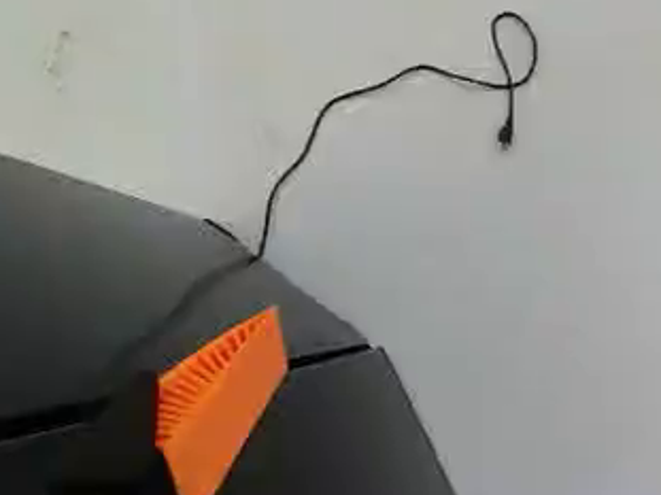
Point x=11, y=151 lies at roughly 128.8 cm from the camera.
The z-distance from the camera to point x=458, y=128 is 96.7 cm.
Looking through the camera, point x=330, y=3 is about 109.5 cm away.
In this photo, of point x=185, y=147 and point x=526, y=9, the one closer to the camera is point x=526, y=9.
